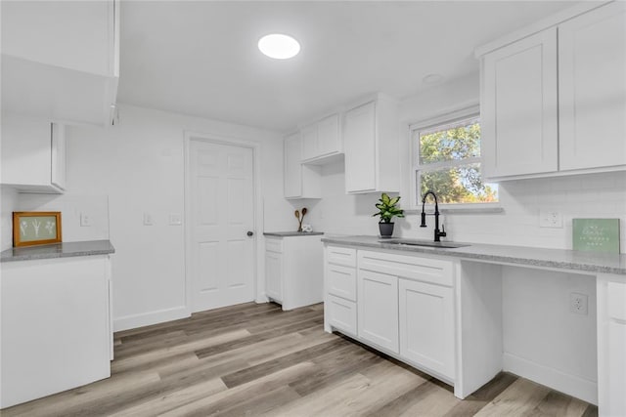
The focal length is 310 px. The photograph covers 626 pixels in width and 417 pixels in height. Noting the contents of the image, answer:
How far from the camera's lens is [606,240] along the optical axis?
1.81 meters

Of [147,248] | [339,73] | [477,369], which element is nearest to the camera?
[477,369]

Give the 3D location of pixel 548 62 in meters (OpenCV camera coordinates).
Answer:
(1.40, -0.87, 1.83)

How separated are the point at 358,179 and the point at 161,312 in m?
2.52

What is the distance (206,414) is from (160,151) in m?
2.63

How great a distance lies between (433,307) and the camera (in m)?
2.04

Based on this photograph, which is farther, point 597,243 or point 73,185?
point 73,185

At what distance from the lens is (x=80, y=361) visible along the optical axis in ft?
6.74

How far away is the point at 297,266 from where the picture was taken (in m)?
3.77

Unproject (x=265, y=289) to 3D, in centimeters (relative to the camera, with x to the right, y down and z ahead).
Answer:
(-62, 107, 405)

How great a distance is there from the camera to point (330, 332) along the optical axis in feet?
9.68

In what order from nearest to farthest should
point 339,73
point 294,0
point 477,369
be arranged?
point 294,0 → point 477,369 → point 339,73

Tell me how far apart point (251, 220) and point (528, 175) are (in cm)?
308

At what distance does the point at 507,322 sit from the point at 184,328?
9.45 ft

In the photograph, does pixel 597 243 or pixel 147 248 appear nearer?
pixel 597 243

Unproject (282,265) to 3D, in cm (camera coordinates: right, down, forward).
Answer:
(-37, 68, 370)

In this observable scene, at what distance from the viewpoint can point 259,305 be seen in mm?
3908

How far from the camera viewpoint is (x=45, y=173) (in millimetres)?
2152

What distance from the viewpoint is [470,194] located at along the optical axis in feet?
8.66

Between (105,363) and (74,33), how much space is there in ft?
6.73

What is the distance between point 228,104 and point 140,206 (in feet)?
4.64

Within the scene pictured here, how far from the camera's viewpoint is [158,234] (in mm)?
3340

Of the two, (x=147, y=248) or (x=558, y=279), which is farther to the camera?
(x=147, y=248)
